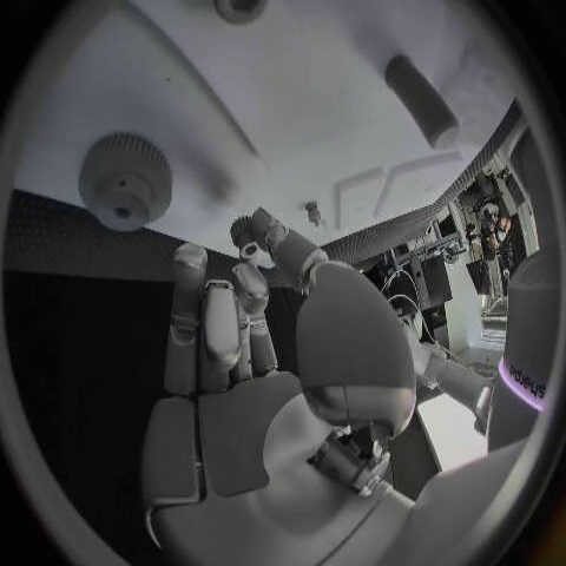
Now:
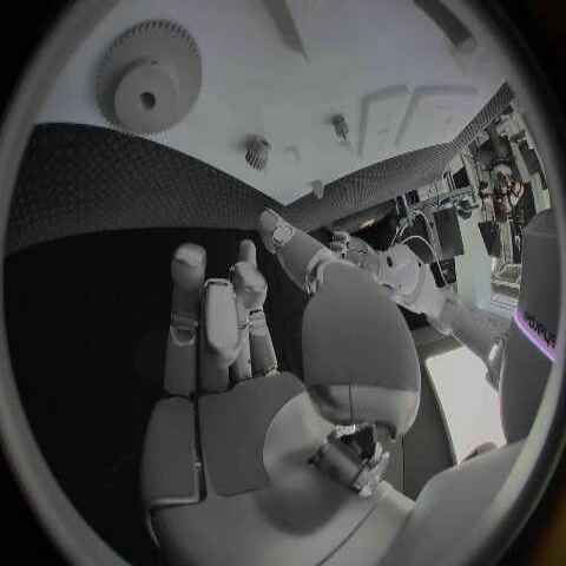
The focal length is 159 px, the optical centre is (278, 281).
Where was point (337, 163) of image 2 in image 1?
[316, 236]
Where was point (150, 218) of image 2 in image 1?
[138, 275]
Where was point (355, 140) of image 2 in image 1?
[331, 218]
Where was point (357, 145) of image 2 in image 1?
[334, 221]
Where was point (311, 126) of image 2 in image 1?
[285, 212]
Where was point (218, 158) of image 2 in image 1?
[198, 238]
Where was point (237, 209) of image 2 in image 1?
[220, 272]
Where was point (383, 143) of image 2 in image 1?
[361, 217]
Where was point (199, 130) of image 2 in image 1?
[179, 218]
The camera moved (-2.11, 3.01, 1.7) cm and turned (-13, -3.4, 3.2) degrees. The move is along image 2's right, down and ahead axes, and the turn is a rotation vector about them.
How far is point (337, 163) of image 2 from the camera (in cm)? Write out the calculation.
Match in image 1: (316, 236)
Lens distortion: too large to triangulate
Depth by eye ≈ 21.5 cm
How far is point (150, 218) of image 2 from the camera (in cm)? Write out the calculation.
Match in image 1: (138, 275)
Lens distortion: too large to triangulate
Depth by eye ≈ 16.4 cm
